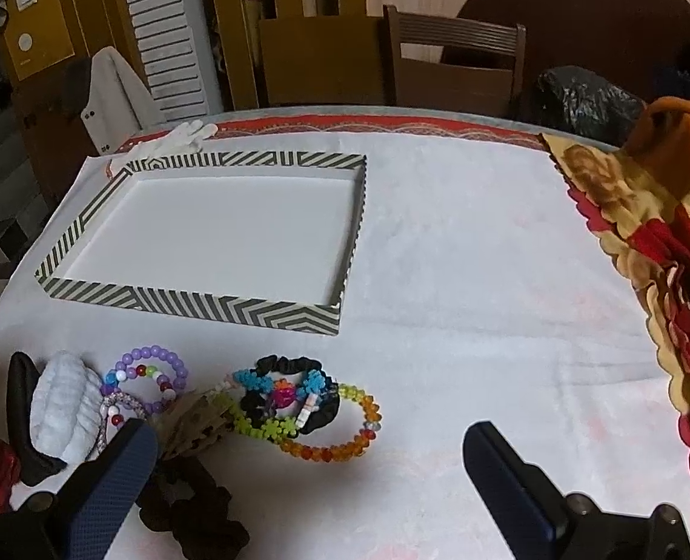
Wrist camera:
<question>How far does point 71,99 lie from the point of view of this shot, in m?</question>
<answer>Approx. 0.769 m</answer>
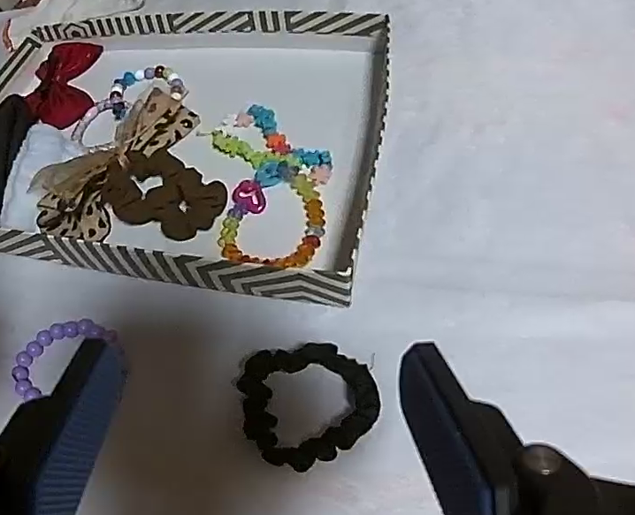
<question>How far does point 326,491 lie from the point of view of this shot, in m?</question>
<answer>Approx. 0.237 m</answer>
